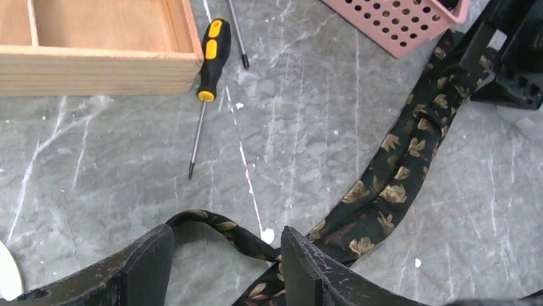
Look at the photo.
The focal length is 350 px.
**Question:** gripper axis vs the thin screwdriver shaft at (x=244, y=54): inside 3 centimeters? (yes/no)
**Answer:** No.

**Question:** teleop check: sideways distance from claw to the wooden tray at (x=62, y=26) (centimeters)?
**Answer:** 14 centimeters left, roughly.

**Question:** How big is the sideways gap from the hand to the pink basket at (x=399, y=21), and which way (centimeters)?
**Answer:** Around 19 centimeters right.

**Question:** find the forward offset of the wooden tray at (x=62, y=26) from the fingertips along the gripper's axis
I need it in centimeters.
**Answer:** About 20 centimeters along the axis.

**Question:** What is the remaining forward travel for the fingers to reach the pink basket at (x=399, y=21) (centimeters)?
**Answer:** 33 centimeters in the pointing direction.

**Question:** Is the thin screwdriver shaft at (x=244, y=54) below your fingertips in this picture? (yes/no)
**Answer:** No.

